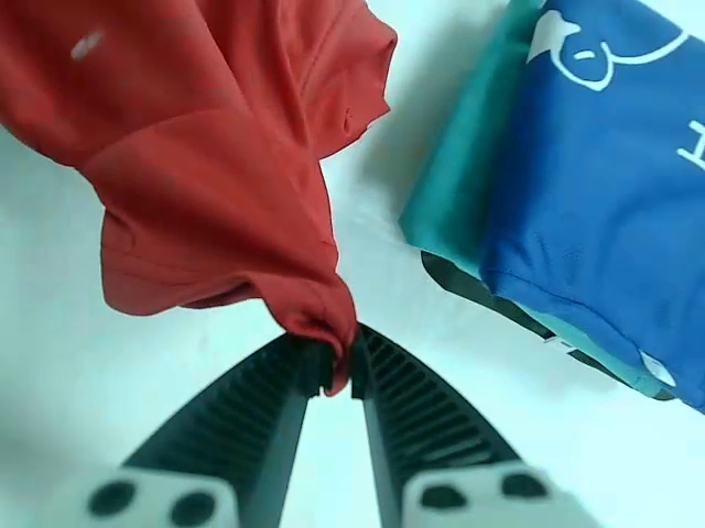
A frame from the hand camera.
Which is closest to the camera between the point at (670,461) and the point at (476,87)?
The point at (476,87).
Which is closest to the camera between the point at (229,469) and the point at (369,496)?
The point at (229,469).
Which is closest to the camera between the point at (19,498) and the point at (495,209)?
The point at (495,209).
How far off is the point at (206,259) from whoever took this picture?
Around 5.4 inches.
